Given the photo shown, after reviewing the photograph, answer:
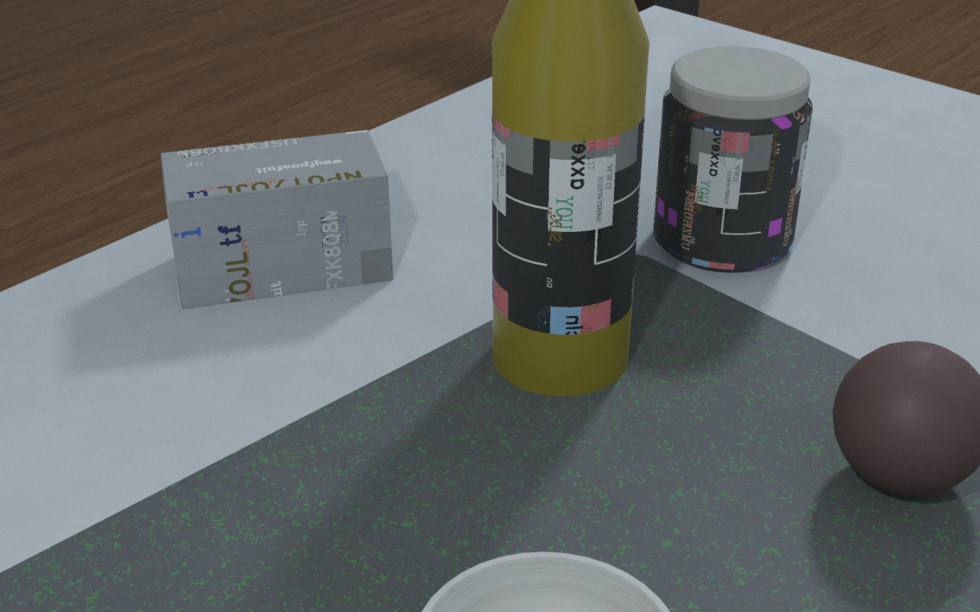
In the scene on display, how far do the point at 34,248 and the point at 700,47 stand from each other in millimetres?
1370

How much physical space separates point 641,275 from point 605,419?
14.9cm

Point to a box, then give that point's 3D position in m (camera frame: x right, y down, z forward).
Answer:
[278,217], at (-0.123, -0.051, 0.753)

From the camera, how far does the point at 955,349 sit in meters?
0.732

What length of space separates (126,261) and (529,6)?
34.8 centimetres

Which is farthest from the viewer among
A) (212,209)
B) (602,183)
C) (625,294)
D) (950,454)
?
(212,209)

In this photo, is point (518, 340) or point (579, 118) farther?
point (518, 340)

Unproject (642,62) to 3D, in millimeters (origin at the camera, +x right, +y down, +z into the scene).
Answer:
(72, -115, 614)

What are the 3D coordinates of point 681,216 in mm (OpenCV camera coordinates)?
(117, -54, 792)

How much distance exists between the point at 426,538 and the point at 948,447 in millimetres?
241

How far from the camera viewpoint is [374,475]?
0.640 meters

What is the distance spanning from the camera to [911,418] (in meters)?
0.583

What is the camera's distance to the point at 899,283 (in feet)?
2.599

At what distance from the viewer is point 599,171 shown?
625 mm

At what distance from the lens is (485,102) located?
1.024m

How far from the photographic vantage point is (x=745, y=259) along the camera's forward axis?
0.792m

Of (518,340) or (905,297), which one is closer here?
(518,340)

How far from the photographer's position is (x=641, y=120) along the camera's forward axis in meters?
0.633
